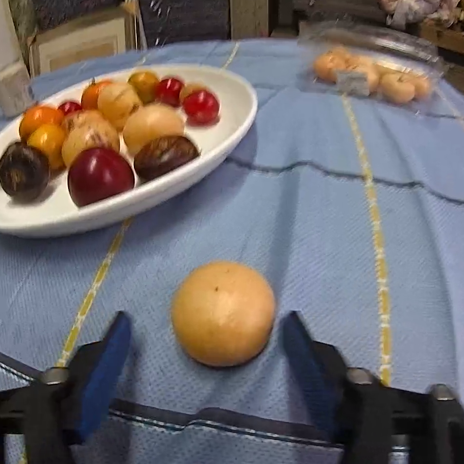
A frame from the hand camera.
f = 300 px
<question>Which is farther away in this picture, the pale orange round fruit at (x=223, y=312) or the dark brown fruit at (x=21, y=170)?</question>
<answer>dark brown fruit</answer>
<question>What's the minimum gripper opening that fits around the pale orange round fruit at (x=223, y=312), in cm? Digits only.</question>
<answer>4.1</answer>
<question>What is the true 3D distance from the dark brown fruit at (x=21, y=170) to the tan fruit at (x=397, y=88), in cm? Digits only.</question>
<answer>37.4</answer>
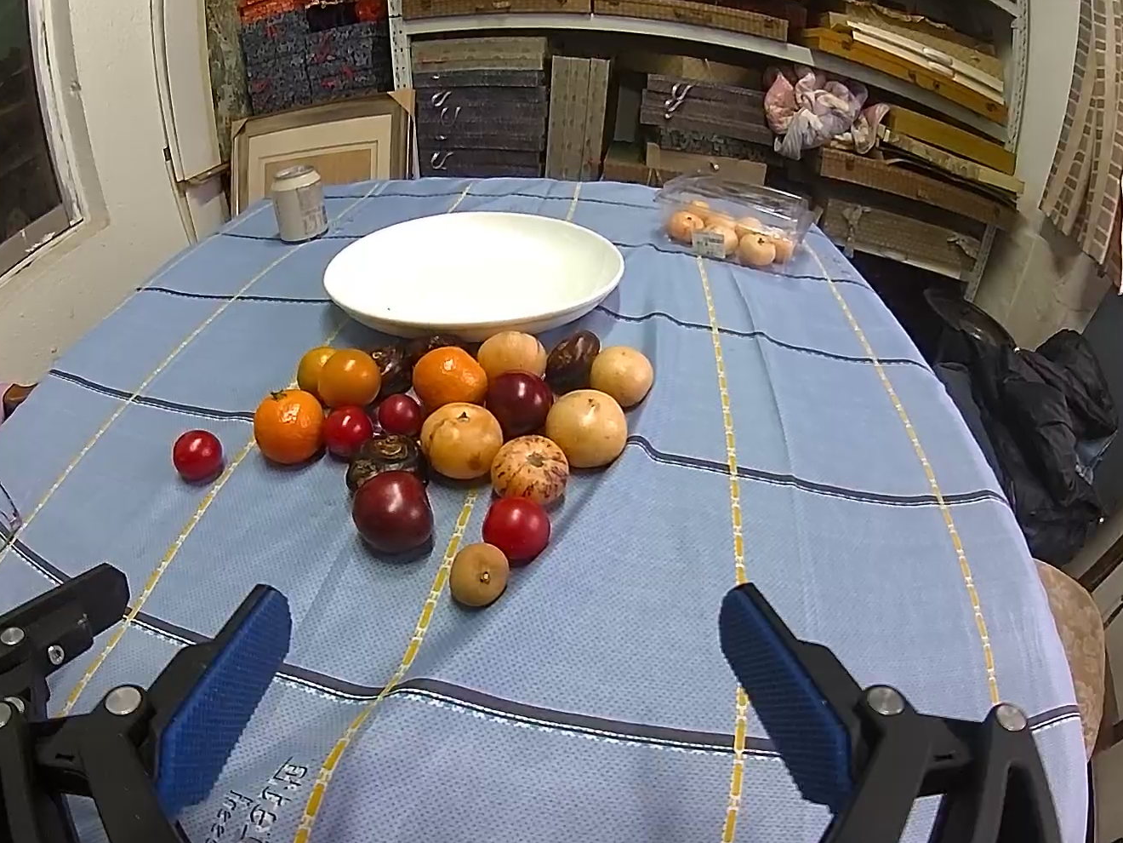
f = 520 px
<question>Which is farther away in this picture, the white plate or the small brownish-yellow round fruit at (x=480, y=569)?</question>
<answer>white plate</answer>
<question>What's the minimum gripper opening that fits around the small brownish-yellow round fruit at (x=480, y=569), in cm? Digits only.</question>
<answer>2.5</answer>
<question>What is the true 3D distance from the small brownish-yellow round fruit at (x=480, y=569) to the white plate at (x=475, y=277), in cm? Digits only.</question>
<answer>32.3</answer>
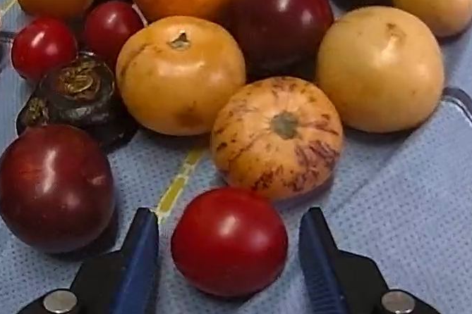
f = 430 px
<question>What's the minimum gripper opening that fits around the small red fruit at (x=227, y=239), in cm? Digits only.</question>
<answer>3.1</answer>
